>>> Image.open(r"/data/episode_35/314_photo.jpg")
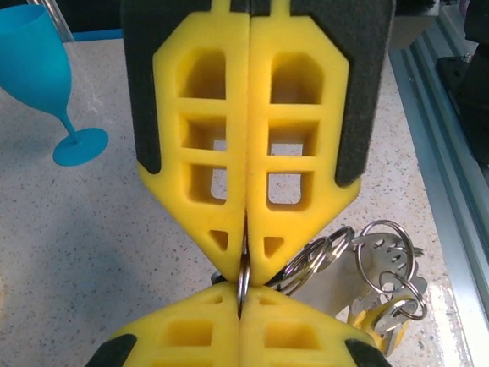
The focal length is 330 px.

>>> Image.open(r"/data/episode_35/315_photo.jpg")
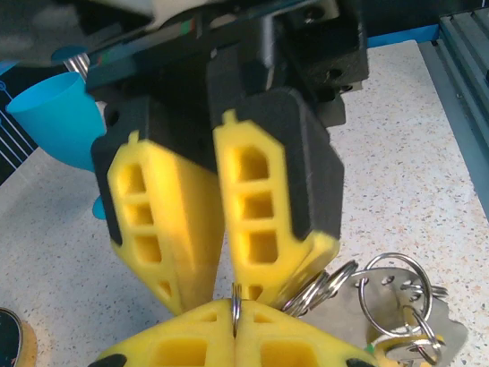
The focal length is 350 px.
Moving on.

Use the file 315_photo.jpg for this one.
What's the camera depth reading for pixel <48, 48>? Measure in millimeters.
94 millimeters
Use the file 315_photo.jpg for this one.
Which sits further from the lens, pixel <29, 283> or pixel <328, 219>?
pixel <29, 283>
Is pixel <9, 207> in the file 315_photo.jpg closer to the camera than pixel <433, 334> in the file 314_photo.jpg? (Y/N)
N
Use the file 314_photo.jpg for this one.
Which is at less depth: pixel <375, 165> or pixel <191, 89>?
pixel <191, 89>
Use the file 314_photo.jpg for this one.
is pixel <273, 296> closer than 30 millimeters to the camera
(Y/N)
N
